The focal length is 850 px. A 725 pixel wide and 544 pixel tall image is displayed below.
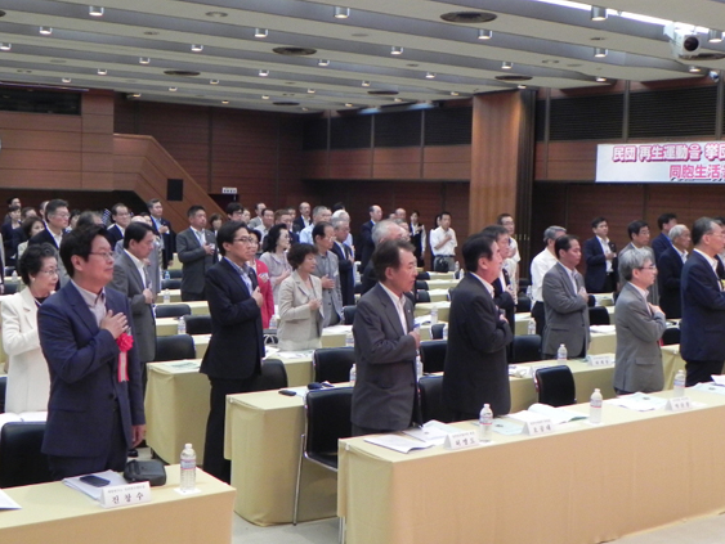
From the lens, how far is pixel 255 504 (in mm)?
4484

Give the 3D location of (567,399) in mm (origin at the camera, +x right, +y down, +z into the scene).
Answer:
(1259, 787, 5323)

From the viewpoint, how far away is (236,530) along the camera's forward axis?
443cm

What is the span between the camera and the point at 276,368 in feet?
16.4

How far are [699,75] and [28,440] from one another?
37.3 ft

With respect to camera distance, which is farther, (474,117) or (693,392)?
(474,117)

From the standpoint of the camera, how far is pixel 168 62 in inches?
486

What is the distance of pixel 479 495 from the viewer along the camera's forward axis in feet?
12.4

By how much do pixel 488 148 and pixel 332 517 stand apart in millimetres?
11211

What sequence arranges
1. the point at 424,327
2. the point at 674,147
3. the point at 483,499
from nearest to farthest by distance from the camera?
the point at 483,499 < the point at 424,327 < the point at 674,147

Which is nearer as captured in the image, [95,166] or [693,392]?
[693,392]

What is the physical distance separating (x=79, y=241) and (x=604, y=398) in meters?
4.11

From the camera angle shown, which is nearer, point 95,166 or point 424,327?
point 424,327

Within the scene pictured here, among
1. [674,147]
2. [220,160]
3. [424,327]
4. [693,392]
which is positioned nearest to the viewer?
[693,392]

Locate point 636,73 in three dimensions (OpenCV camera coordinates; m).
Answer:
(3.89, -2.82, 12.29)

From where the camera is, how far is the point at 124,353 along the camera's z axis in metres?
3.14

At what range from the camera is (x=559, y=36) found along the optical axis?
9.62 meters

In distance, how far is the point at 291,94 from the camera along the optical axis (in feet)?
52.8

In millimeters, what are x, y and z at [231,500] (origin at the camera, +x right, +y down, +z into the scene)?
(-479, 836, 3071)

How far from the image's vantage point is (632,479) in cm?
439

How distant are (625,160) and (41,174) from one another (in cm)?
1013

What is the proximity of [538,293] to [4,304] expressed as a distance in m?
4.79

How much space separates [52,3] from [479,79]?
22.7ft
